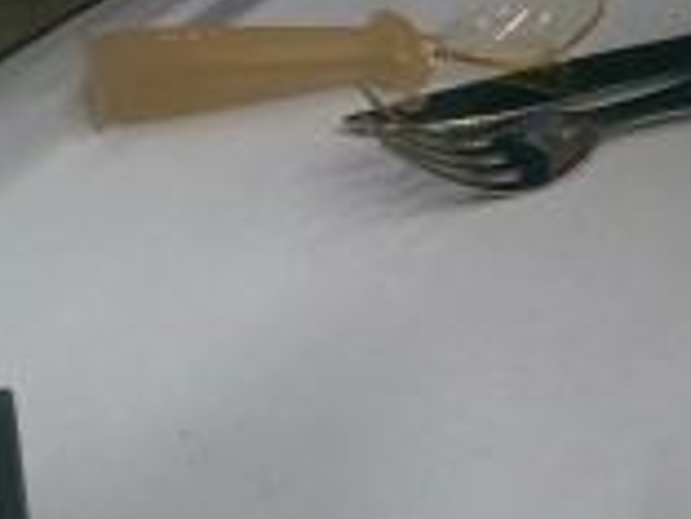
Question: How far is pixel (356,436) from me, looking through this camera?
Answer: About 161 mm.

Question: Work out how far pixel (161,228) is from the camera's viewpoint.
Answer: About 196 mm.

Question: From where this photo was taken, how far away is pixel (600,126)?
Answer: About 226 mm.

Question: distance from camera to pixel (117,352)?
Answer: About 172 mm.

